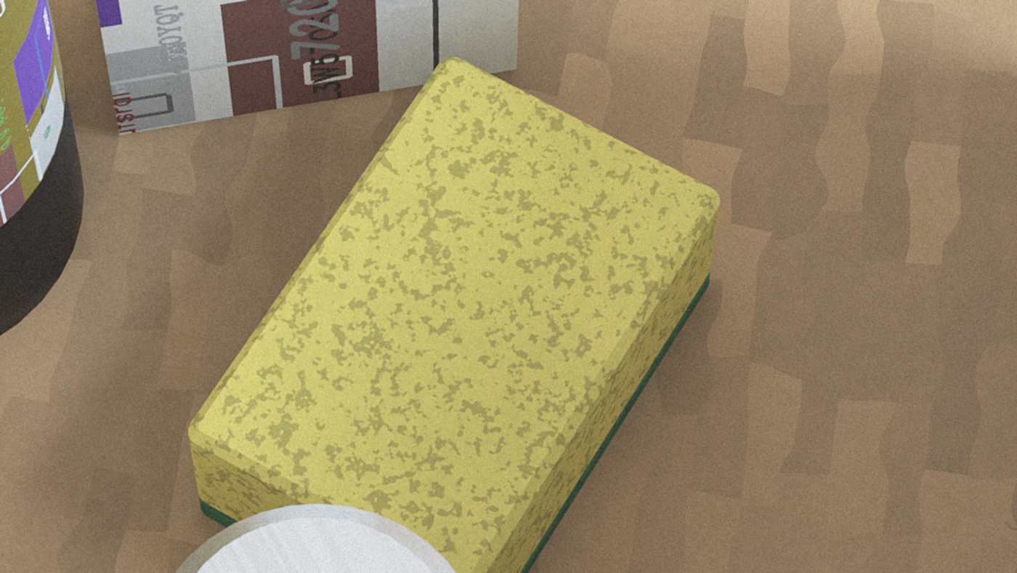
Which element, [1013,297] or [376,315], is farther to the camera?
[1013,297]

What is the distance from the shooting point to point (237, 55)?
717 mm

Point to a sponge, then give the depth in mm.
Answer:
[463,328], 675 mm

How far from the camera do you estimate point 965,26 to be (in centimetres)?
75.1

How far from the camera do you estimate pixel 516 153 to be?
693 mm

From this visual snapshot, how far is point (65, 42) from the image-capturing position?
747 mm

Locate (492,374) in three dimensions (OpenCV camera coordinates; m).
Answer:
(-0.003, 0.017, 0.671)

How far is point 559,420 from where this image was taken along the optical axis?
0.667m

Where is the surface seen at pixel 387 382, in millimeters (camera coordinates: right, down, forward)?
(-23, 18, 670)

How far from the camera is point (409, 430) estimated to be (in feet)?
2.184

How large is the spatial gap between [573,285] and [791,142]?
8.0cm

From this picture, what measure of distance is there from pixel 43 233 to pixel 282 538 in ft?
0.551

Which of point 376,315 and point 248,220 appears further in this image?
point 248,220

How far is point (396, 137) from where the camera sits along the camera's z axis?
69.4cm

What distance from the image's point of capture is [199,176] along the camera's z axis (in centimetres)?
73.3

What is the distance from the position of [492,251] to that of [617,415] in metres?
0.043

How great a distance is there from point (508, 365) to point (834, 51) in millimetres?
121
